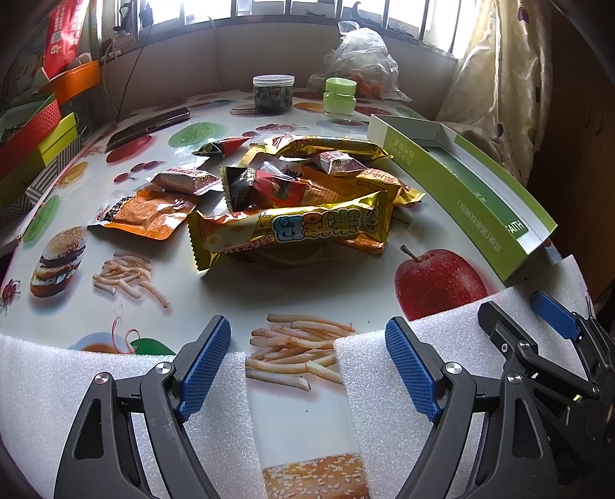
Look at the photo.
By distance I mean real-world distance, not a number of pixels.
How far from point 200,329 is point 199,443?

approximately 6.3 cm

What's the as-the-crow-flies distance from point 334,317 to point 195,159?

approximately 22.0 cm

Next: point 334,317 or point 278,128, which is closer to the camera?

point 334,317

